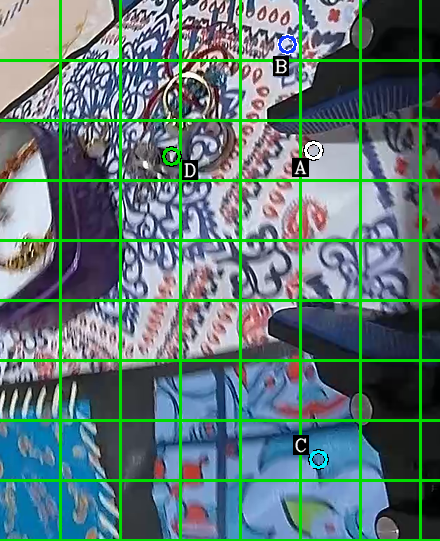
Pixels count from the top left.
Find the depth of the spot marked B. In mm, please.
About 137 mm
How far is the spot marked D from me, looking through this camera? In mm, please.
About 162 mm
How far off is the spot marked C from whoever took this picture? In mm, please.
About 129 mm
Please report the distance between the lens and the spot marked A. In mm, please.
About 133 mm
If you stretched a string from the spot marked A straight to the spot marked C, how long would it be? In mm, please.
About 99 mm
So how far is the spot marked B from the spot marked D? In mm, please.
About 62 mm
